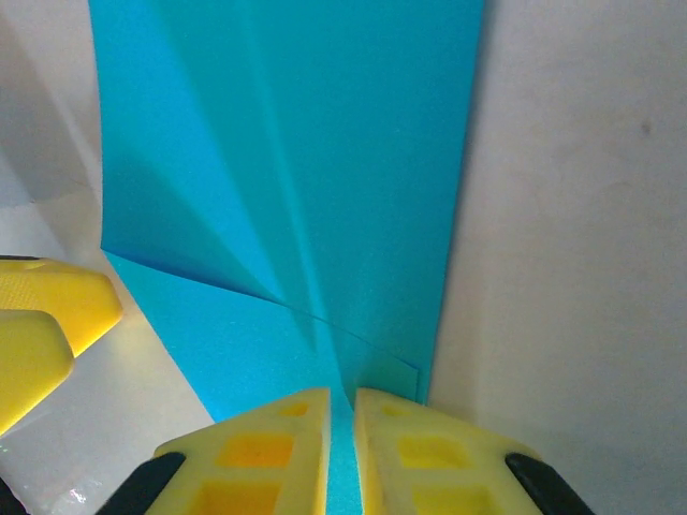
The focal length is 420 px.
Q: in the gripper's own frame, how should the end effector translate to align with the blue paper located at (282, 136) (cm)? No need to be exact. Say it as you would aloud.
left: one centimetre / up: six centimetres

